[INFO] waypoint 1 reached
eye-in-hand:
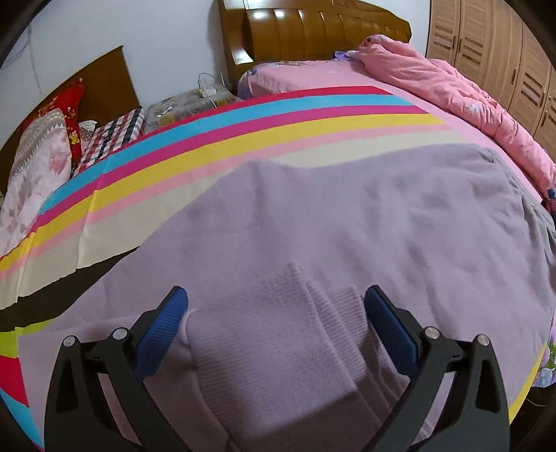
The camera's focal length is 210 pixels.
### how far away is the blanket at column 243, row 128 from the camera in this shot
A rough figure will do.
270 mm

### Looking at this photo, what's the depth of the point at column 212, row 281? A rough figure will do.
123 mm

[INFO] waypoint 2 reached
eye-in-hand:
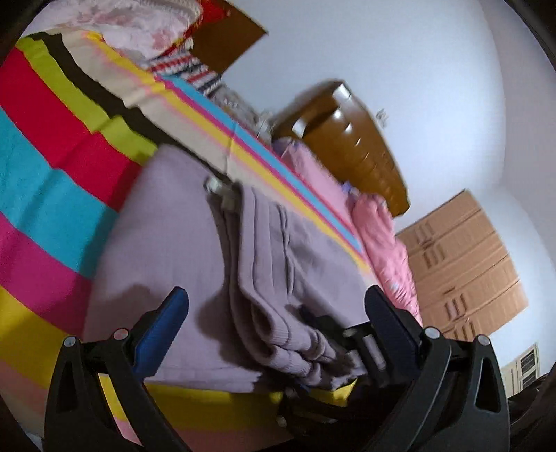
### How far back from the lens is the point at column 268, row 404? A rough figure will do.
178 mm

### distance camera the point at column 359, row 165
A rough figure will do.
1749 mm

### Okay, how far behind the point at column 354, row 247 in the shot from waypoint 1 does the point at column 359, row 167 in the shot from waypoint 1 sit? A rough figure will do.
59 mm

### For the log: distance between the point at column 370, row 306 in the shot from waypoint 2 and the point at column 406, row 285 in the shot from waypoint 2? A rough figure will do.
1509 mm

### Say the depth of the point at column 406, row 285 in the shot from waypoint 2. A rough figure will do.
1287 mm

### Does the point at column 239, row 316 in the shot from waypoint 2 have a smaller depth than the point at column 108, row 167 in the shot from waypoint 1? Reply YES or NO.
YES

